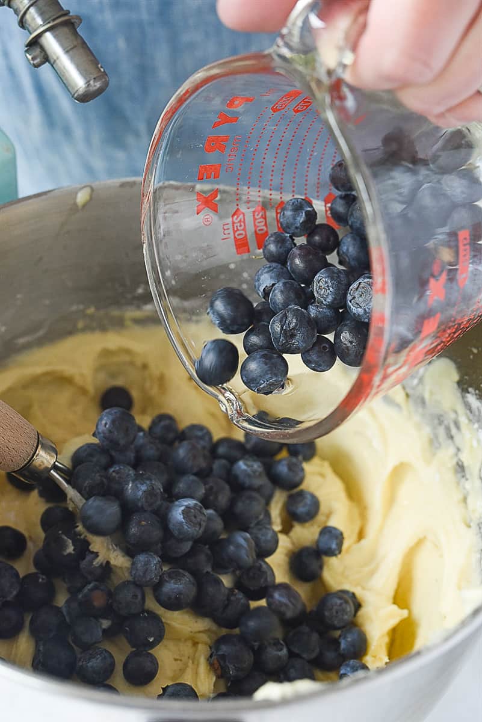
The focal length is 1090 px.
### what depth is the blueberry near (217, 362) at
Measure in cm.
28.8

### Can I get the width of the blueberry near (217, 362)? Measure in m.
0.013

